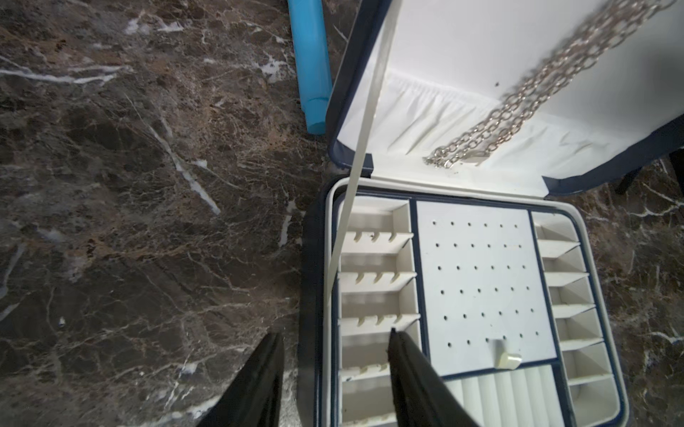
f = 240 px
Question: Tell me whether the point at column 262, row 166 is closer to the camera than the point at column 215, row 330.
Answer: no

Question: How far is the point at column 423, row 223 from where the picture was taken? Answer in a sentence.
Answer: The camera is separated from the point at column 423, row 223 by 162 mm.

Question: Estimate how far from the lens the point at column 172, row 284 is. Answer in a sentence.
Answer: The point at column 172, row 284 appears at a camera distance of 171 mm.

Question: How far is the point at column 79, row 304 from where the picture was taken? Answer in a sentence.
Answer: The depth of the point at column 79, row 304 is 154 mm.

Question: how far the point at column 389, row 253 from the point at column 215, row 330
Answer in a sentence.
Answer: The segment joining the point at column 389, row 253 and the point at column 215, row 330 has a length of 135 mm.

